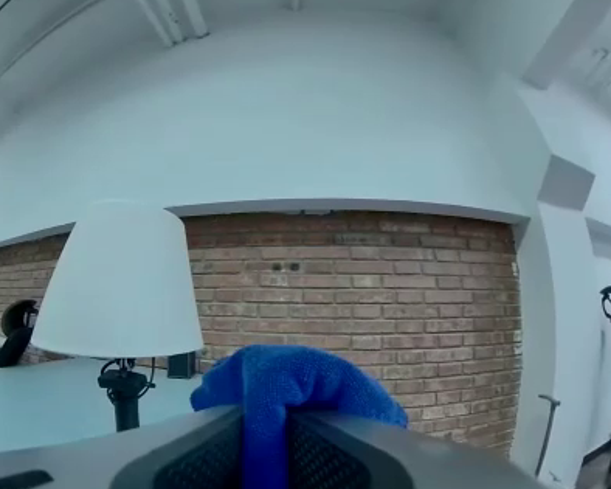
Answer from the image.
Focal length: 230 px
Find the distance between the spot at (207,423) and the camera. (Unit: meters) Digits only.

0.065

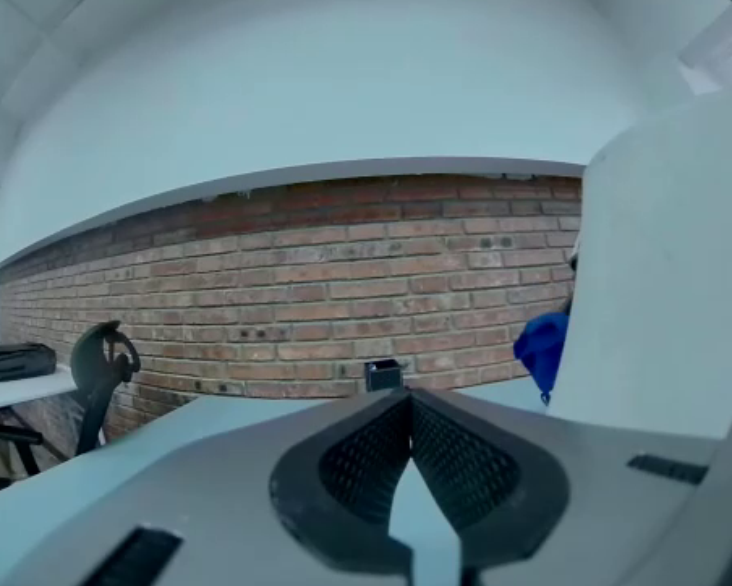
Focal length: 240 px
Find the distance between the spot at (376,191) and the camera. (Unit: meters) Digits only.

0.747

